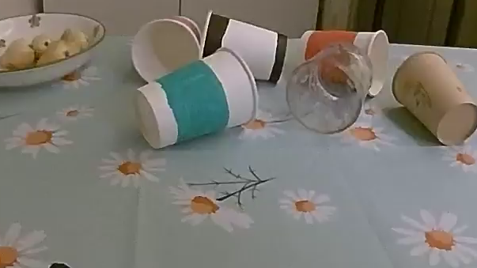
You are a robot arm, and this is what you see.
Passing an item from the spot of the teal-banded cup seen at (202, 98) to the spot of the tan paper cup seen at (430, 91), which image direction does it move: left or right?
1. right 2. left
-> 1.
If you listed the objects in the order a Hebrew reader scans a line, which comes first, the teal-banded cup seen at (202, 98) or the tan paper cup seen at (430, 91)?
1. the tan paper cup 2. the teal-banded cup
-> 1.
